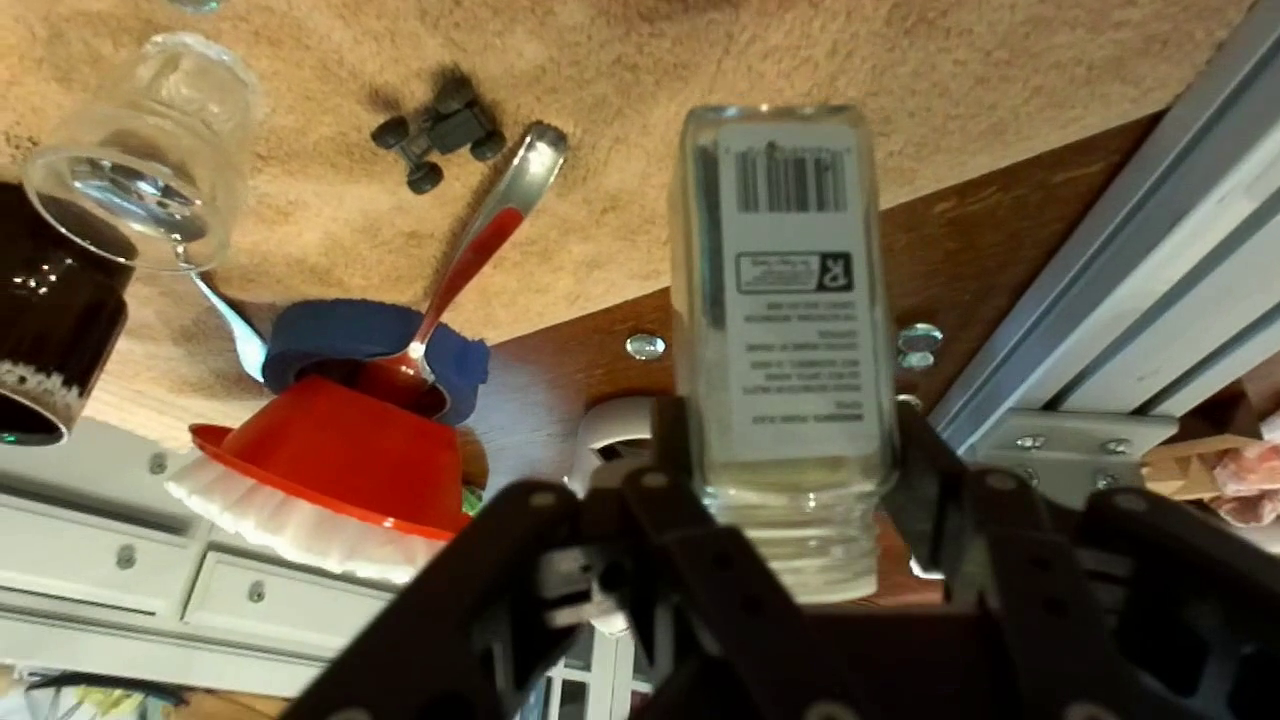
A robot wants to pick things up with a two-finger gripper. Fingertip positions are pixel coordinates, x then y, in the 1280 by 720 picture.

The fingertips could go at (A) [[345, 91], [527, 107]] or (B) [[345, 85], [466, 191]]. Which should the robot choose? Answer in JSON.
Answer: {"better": "B", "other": "slips"}

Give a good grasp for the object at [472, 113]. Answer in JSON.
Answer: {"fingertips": [[365, 75], [460, 195]]}

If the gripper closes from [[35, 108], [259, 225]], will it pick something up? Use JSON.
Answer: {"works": true}

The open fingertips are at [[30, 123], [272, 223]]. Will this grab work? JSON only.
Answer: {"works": true}

